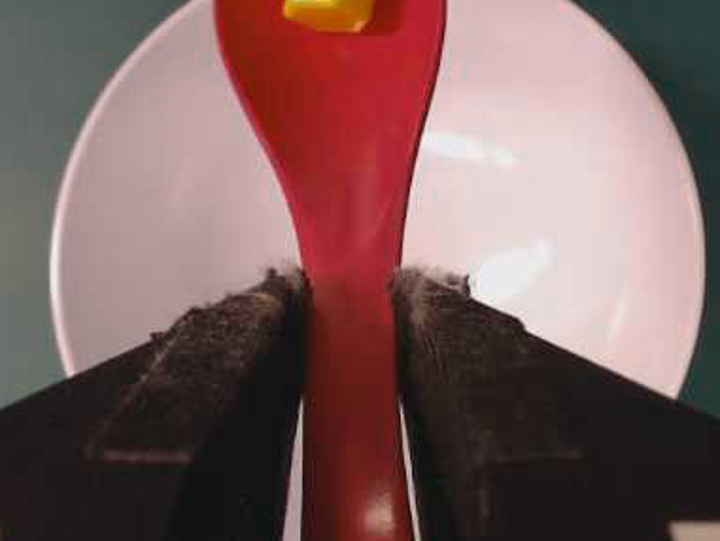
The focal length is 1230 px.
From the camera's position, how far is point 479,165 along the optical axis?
0.336m

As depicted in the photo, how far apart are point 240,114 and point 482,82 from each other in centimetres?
6.4

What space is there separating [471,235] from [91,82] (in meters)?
0.123

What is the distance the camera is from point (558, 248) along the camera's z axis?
32.2cm

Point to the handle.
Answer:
(361, 405)

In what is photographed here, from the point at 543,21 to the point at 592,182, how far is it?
0.043m

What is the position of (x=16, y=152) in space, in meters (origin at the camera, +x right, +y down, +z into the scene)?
(-0.102, -0.035, 0.365)

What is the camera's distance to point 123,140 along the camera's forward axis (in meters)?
0.302

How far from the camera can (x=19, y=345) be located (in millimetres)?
359

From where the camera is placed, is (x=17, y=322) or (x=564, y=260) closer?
(x=564, y=260)

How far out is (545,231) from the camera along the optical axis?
0.325m

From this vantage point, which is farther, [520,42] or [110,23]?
[110,23]

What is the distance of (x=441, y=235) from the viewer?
33.7 cm

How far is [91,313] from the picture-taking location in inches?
11.68

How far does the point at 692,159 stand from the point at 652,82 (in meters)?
0.024

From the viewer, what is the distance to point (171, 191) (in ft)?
1.046

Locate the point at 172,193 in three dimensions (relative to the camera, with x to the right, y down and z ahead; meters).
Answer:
(-0.049, -0.020, 0.320)

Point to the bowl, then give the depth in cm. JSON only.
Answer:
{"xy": [565, 214], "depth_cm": 31.8}
